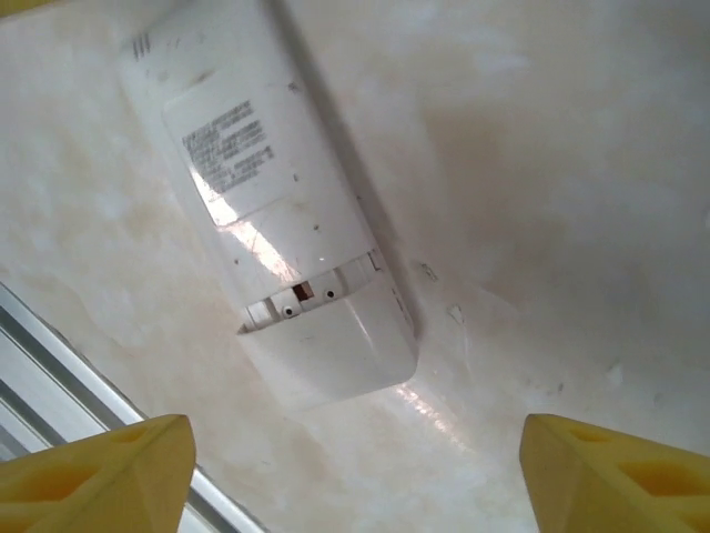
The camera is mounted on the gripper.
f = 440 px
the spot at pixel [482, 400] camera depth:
152 mm
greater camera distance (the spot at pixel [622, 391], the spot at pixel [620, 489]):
the spot at pixel [622, 391]
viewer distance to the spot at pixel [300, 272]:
137 mm
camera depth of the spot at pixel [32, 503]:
59 mm
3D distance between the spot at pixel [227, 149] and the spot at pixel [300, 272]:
44 mm
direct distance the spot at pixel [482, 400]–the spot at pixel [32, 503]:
128 mm
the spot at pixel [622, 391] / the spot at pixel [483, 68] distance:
113 mm
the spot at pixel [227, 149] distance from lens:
134 mm
